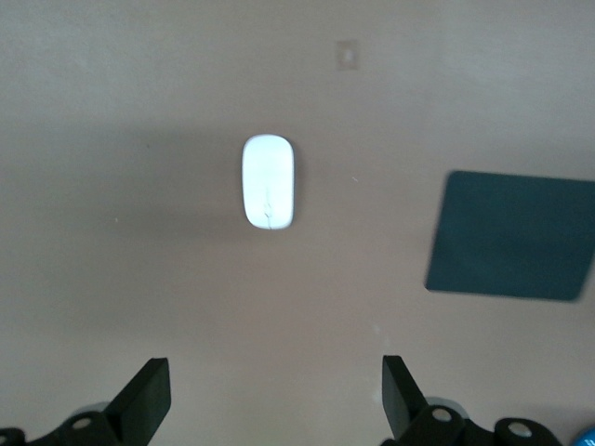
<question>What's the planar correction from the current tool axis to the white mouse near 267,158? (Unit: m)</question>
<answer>0.029 metres to the left; 0.119 metres up.</answer>
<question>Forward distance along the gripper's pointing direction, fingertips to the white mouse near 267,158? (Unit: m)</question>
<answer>0.269 metres.</answer>
